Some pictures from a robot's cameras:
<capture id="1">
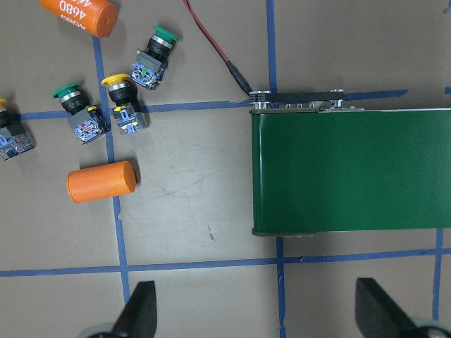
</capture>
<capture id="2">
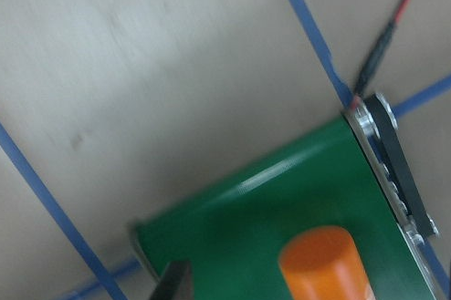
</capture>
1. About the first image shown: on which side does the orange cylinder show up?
left
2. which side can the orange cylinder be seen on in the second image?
right
